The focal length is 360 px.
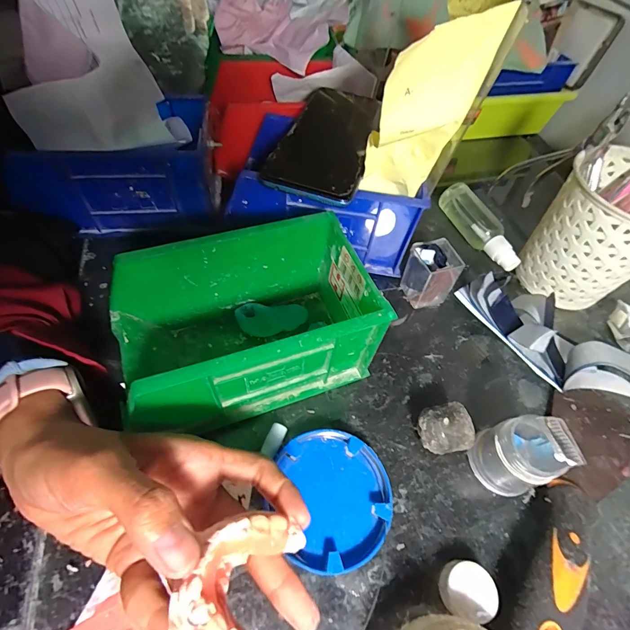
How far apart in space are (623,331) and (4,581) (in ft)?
1.567

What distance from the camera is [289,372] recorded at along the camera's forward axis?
0.237 meters

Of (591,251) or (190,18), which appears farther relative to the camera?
(190,18)

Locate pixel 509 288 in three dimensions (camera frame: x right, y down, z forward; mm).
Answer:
(196, -27, 359)

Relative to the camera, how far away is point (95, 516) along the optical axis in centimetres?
17.3

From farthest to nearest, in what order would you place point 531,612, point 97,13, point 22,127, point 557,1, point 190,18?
point 190,18 > point 557,1 > point 97,13 > point 22,127 > point 531,612

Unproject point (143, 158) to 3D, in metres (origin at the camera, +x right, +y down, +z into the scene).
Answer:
(-0.140, -0.128, 0.291)

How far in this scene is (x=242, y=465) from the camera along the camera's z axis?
0.617 feet

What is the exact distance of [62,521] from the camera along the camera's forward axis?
171 millimetres

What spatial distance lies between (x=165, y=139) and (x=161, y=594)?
0.306m

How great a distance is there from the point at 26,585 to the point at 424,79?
0.372 metres

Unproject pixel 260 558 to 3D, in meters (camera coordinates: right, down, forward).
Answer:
(-0.025, 0.113, 0.166)

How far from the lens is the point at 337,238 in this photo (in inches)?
10.02

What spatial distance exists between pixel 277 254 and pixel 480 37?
0.177m

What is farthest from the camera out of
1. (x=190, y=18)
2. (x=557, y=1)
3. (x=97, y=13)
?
(x=190, y=18)

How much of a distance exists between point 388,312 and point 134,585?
17.8 cm

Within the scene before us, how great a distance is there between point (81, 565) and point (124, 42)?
0.414m

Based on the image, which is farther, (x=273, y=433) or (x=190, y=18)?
(x=190, y=18)

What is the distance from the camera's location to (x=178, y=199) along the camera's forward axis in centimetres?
33.2

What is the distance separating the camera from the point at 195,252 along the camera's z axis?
236mm

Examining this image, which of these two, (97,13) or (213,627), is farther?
(97,13)

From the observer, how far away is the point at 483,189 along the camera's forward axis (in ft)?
2.019

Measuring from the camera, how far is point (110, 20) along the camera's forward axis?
32.6 centimetres
